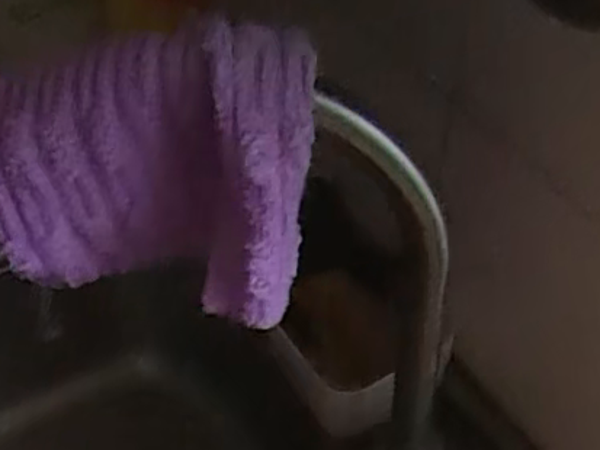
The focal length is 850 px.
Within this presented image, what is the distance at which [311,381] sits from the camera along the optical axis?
0.554 metres

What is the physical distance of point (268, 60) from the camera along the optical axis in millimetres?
322

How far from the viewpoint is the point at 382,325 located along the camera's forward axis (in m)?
0.596

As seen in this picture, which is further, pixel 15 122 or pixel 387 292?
pixel 387 292

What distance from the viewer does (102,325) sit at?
94.7 centimetres

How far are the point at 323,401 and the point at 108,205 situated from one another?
0.795 ft

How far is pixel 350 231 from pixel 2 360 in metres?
0.574

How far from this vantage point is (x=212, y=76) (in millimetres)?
322

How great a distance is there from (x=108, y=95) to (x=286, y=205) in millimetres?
87

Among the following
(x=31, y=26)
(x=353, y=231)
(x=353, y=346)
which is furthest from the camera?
(x=31, y=26)

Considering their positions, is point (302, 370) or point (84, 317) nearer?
point (302, 370)

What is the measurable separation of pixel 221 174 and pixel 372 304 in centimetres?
24.0

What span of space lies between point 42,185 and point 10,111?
0.042m

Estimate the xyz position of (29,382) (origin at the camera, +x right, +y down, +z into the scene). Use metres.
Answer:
(-0.307, 0.179, 0.969)

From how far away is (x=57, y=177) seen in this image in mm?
360

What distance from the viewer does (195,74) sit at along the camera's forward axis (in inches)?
12.67

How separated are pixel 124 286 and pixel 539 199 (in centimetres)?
53.0

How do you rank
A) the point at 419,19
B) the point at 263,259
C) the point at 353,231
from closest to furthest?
1. the point at 263,259
2. the point at 419,19
3. the point at 353,231

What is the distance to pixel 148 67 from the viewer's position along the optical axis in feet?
1.101

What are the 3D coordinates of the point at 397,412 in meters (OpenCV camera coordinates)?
(0.058, 0.112, 0.508)

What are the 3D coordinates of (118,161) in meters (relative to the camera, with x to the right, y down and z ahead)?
(-0.075, -0.026, 0.352)

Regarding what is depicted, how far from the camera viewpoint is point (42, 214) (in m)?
0.367

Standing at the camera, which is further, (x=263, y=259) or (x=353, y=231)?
(x=353, y=231)
